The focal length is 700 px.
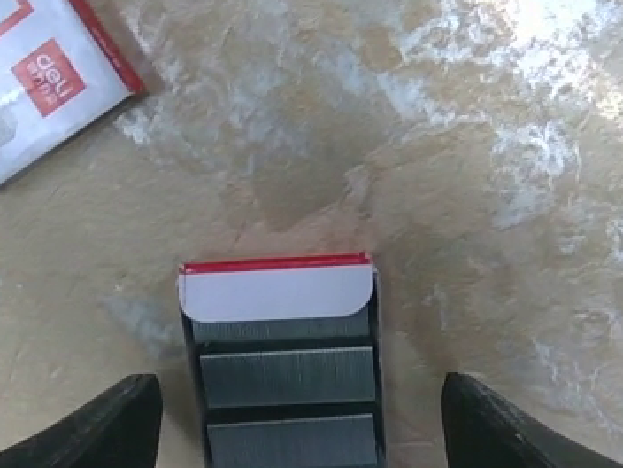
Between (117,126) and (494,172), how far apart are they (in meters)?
0.074

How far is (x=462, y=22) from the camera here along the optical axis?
13.0 cm

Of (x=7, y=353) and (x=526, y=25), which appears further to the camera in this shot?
(x=7, y=353)

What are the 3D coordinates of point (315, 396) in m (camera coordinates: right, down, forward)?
(0.001, 0.033, 0.138)

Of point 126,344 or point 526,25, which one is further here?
point 126,344

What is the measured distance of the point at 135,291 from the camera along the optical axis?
5.82 inches

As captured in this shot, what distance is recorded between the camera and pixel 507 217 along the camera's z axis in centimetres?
13.9

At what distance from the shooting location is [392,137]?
136mm

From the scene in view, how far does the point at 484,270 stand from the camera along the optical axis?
142 millimetres

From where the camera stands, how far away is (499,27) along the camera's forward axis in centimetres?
13.0

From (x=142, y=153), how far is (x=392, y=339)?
6.4cm

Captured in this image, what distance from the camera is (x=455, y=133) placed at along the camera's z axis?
0.443 feet

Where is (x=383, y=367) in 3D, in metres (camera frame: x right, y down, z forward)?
(0.015, 0.029, 0.149)

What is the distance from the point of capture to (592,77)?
0.429ft

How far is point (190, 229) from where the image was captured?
0.471 ft

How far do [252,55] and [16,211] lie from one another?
2.31 inches

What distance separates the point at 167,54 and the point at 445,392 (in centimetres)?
8.8

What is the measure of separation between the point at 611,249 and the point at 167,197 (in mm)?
89

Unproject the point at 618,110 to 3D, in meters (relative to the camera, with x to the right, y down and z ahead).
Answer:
(0.057, -0.023, 0.132)

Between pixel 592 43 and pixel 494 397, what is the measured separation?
0.066 meters

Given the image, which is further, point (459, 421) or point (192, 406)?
point (192, 406)
